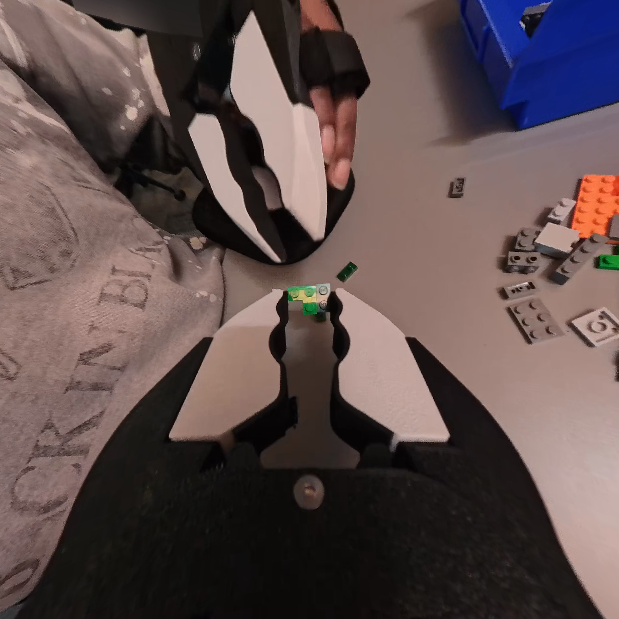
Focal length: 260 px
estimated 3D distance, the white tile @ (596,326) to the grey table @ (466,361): 7 cm.
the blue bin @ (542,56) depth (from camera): 16 cm.
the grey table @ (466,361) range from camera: 16 cm.
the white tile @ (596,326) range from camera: 14 cm.
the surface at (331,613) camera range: 4 cm.
